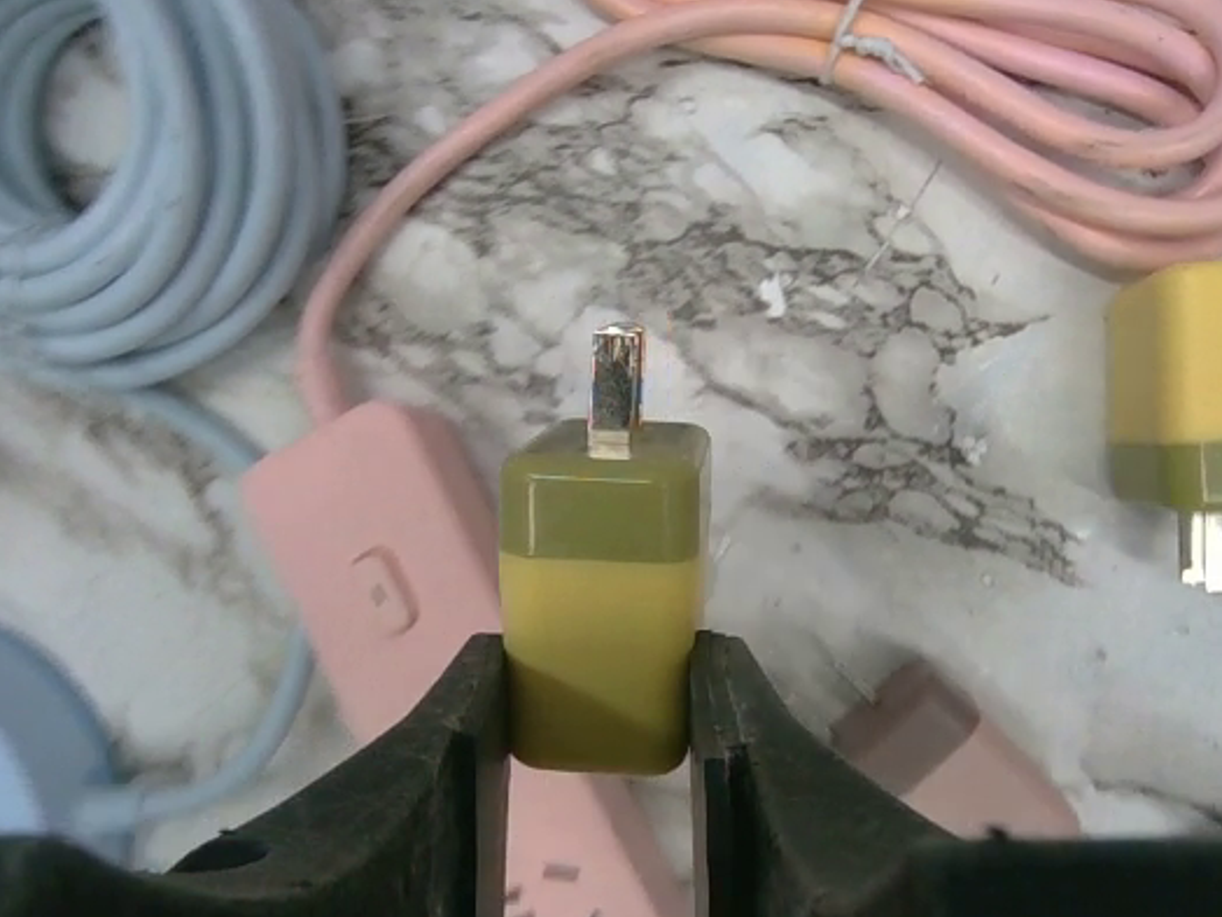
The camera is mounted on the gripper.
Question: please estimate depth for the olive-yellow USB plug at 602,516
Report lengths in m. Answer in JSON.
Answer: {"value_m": 0.130}

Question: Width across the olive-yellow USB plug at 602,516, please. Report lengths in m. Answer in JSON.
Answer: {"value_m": 0.026}

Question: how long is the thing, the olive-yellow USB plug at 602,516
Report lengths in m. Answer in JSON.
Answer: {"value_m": 0.060}

